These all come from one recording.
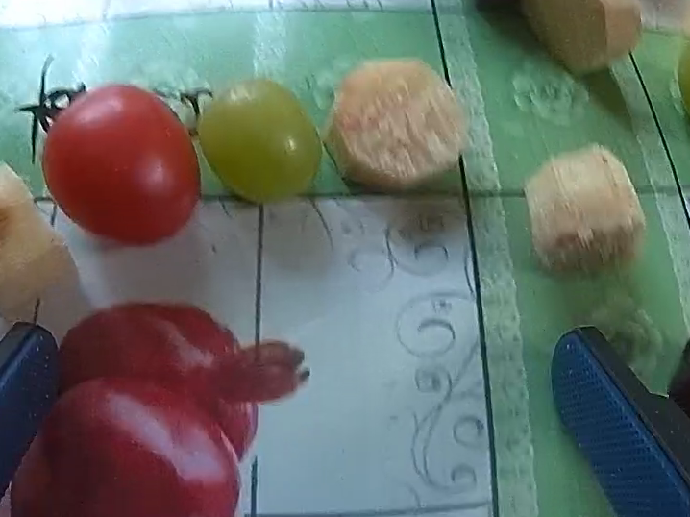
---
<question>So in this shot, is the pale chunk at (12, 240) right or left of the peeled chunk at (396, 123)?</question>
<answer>left</answer>
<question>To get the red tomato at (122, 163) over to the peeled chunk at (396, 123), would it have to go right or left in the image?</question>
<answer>right</answer>
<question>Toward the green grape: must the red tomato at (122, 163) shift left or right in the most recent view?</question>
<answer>right</answer>
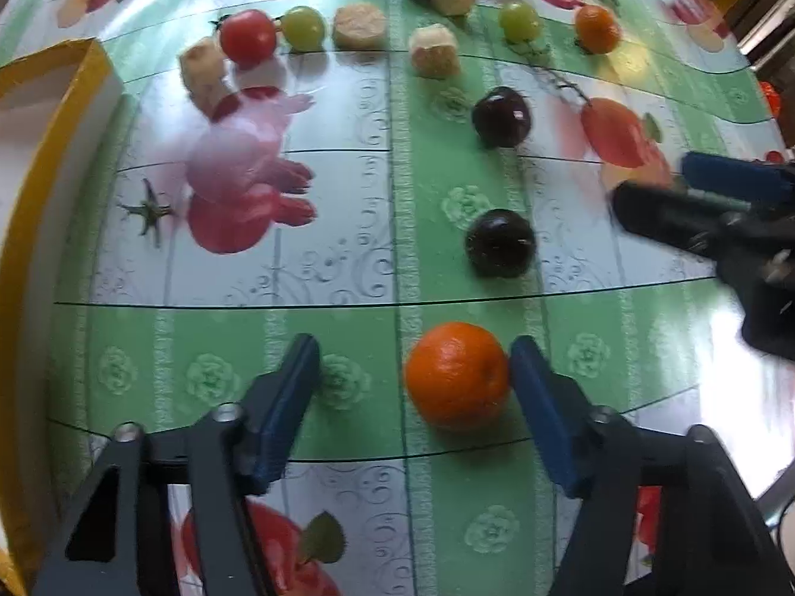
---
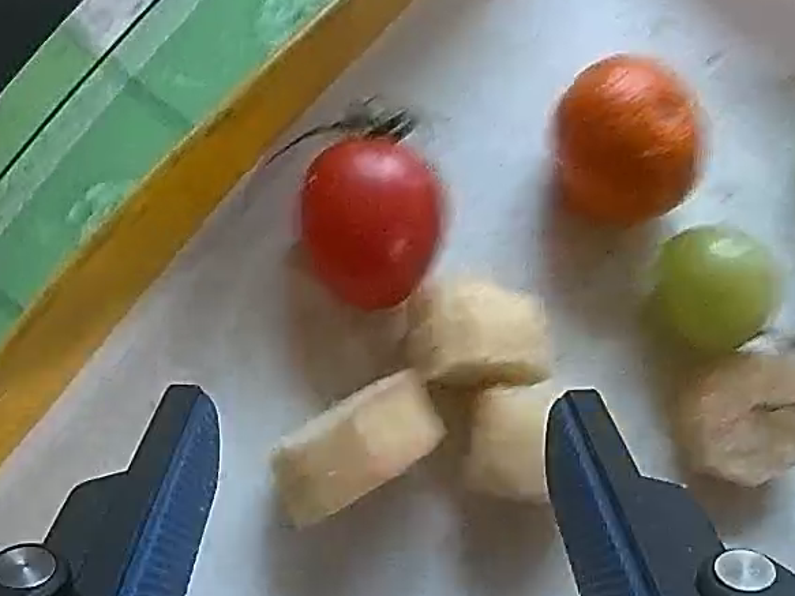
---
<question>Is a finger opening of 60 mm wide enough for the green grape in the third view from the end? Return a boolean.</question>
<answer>true</answer>
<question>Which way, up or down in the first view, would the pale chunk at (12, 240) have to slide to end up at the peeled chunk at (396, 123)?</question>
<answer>up</answer>
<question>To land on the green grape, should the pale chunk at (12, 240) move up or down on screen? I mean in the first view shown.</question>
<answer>up</answer>
